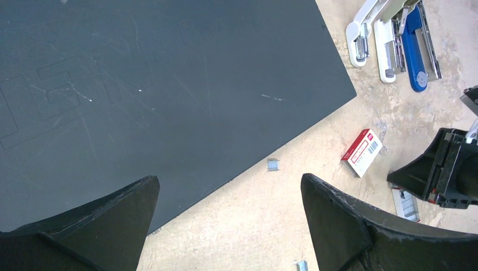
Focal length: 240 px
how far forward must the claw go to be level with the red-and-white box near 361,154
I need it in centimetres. 14.2 centimetres
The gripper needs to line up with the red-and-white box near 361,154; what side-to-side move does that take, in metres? 0.184 metres to the right
